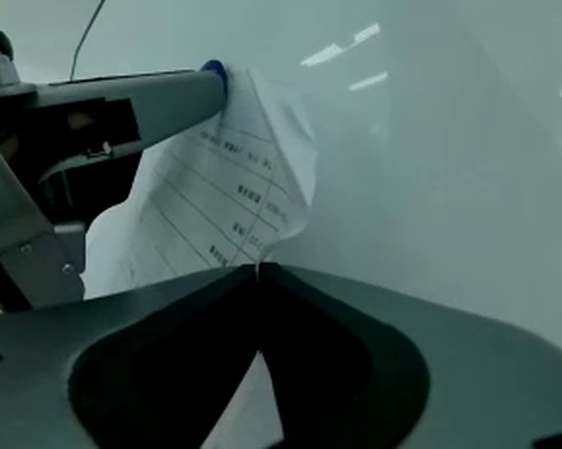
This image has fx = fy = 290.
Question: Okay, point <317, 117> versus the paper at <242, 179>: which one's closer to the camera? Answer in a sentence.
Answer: The nearer to the camera, of point <317, 117> and the paper at <242, 179>, is point <317, 117>.

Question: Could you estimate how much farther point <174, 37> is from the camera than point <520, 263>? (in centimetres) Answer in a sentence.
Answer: Point <174, 37> is farther from the camera than point <520, 263> by 13.2 cm.

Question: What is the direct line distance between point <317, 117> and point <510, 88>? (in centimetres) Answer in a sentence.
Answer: The real-world distance between point <317, 117> and point <510, 88> is approximately 7.7 cm.

